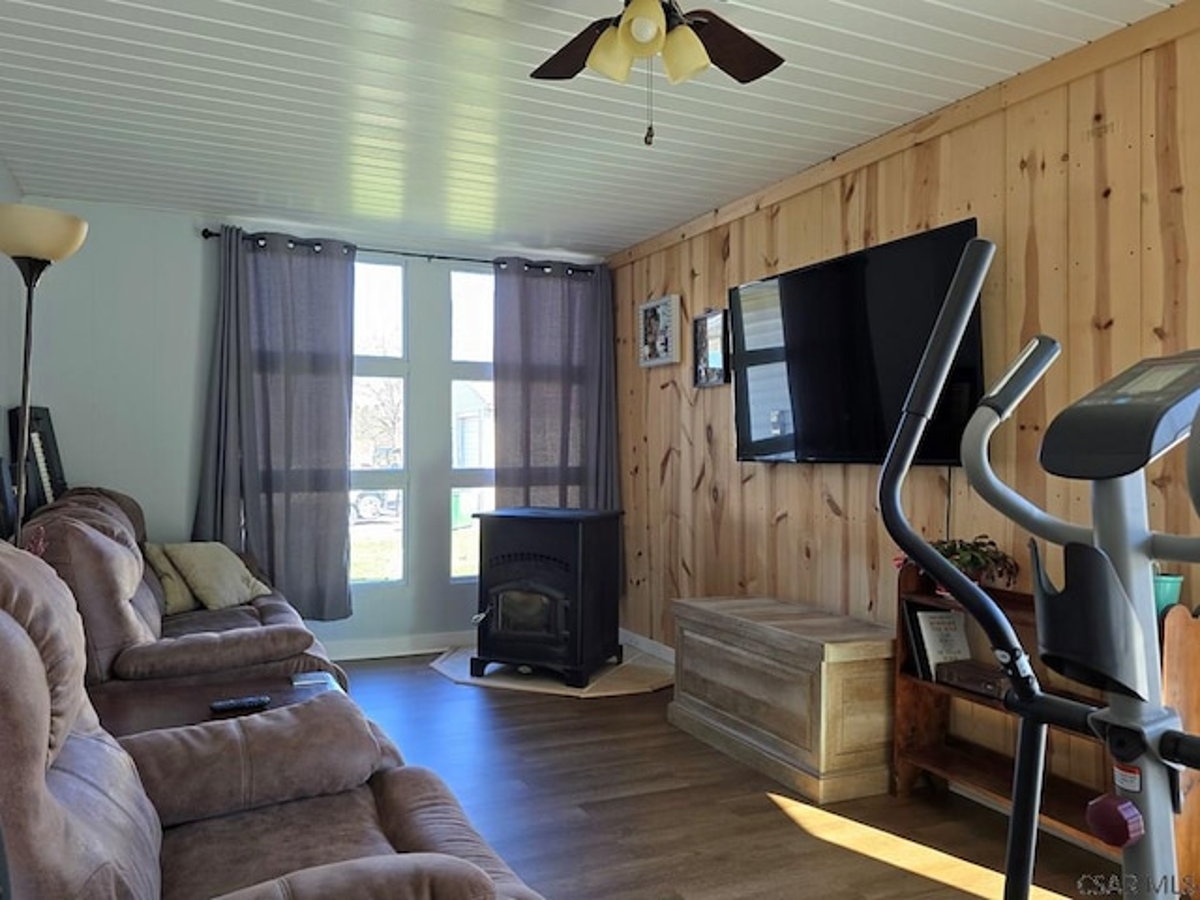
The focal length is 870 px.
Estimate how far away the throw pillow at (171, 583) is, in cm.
405.1
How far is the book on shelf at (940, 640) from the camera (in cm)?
306.6
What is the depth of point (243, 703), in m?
2.288
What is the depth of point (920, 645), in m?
3.074
